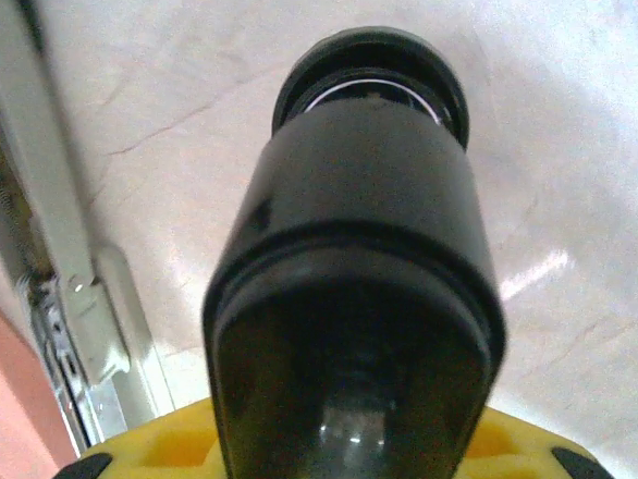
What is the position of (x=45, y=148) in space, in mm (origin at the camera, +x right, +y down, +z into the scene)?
(-92, -31, 142)

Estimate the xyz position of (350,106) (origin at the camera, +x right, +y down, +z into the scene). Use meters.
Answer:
(0.004, -0.019, 0.061)

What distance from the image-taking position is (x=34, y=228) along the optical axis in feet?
0.467

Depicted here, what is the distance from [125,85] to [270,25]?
2.18 inches

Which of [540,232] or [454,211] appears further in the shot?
[540,232]

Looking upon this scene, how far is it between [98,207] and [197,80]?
0.066 meters

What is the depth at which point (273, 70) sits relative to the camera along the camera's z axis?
0.435 ft

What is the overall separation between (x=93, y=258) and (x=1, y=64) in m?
0.070

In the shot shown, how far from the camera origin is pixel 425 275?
0.136 ft

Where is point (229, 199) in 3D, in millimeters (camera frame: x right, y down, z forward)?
(-32, -14, 151)

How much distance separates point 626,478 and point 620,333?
0.059m

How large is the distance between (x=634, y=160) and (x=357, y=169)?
0.110m

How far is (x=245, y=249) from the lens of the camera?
1.75 inches

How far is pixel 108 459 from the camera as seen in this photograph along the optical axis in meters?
0.061

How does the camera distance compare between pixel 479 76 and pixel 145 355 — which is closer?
pixel 479 76

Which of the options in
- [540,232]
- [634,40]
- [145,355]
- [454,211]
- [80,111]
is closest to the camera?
[454,211]

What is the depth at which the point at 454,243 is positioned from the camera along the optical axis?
4.3 centimetres

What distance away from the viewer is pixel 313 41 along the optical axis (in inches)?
5.02

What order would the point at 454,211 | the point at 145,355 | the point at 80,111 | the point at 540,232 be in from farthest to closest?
1. the point at 145,355
2. the point at 80,111
3. the point at 540,232
4. the point at 454,211

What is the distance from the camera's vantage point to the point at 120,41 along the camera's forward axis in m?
0.141

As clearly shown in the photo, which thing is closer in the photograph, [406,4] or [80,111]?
[406,4]

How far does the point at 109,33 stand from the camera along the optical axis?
14.1 centimetres
